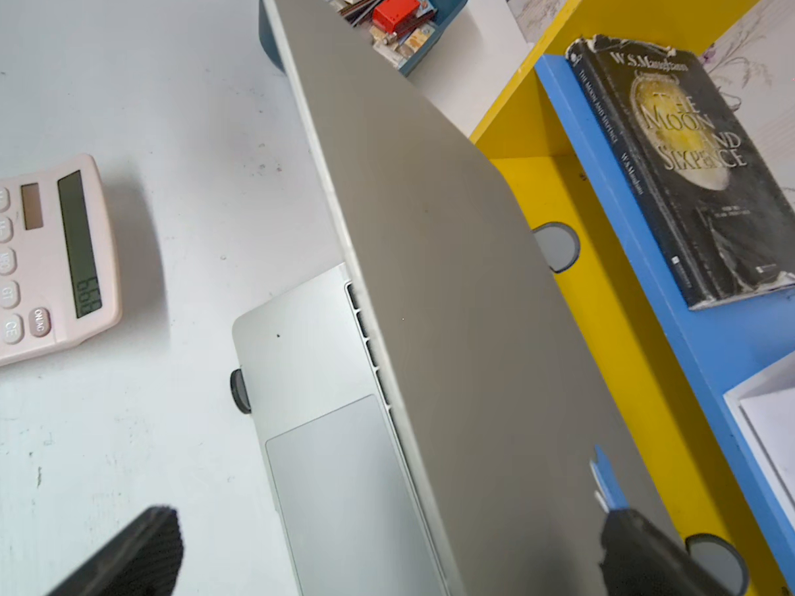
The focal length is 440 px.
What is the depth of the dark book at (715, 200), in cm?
34.4
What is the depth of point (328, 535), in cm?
26.0
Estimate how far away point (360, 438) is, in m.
0.265
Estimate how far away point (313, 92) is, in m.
0.104
